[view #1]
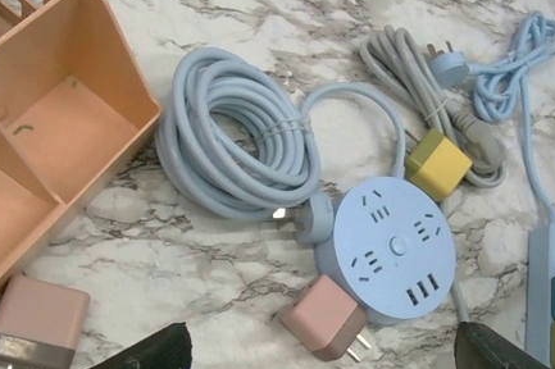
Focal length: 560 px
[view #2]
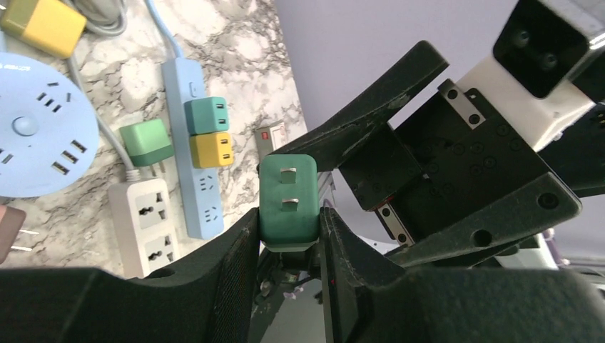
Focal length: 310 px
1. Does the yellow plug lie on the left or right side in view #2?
left
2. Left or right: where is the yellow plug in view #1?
right
